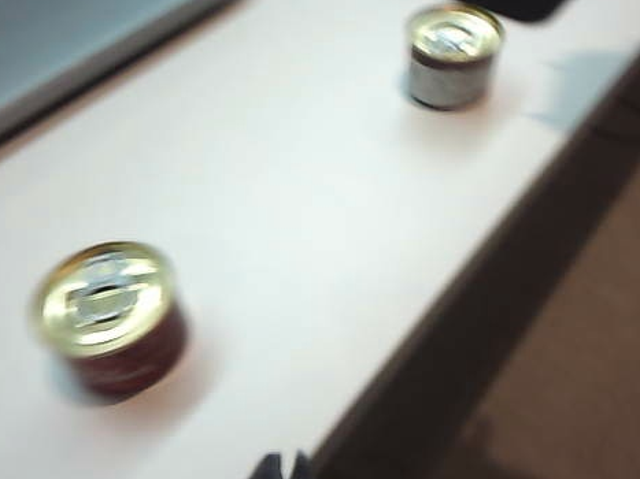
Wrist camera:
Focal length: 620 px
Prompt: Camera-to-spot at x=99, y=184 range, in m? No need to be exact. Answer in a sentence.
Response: Seen from the camera, the spot at x=99, y=184 lies at a depth of 0.34m.

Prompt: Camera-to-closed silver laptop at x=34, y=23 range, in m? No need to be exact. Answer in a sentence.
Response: Seen from the camera, the closed silver laptop at x=34, y=23 lies at a depth of 0.40m.

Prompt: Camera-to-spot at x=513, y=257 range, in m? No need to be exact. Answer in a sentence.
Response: Seen from the camera, the spot at x=513, y=257 lies at a depth of 1.08m.

